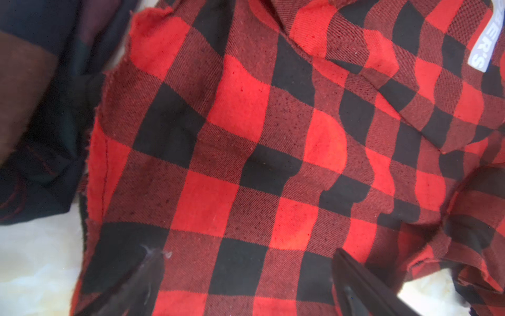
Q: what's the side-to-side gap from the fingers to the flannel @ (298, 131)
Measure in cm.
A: Right by 4.1 cm.
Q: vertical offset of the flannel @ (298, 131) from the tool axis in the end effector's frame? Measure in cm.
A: Up by 4.6 cm.
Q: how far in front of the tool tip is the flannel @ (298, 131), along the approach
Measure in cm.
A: 6.4 cm.
